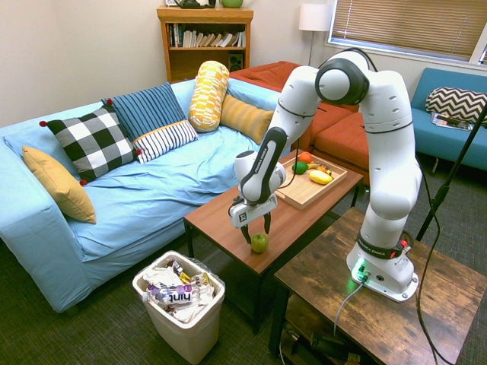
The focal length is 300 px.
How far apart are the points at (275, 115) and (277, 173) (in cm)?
19.3
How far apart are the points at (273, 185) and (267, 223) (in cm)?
26.9
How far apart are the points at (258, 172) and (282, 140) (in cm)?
12.5
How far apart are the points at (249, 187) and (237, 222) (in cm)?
19.9
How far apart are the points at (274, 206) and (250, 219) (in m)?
0.114
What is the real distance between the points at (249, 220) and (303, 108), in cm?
46.1
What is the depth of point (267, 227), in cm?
116.8
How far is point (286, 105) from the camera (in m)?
0.826
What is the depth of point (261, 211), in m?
1.118
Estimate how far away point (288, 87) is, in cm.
81.3
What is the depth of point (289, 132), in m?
0.836
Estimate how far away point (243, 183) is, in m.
0.939
